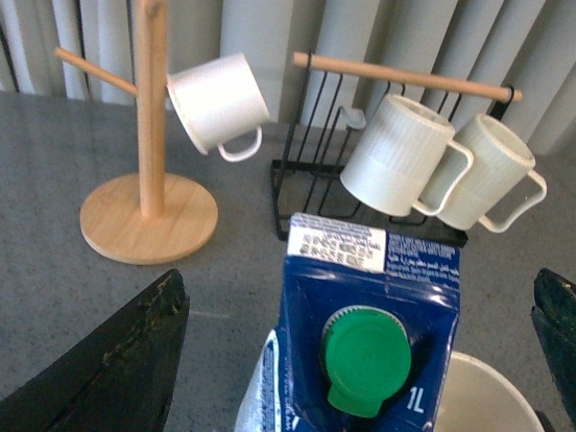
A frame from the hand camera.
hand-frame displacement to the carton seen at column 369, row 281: right by 11 millimetres, down by 36 millimetres, forward by 37 millimetres
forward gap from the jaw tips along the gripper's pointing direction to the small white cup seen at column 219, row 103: 248 millimetres
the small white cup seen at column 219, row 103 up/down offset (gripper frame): down by 40 millimetres
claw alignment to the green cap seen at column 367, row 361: right by 9 millimetres, down by 52 millimetres
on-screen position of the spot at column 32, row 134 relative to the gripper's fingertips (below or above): above
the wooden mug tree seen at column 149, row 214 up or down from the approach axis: down
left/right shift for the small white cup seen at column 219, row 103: left by 86 millimetres
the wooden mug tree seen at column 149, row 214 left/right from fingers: left by 169 millimetres
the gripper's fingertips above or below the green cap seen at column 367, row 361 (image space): above
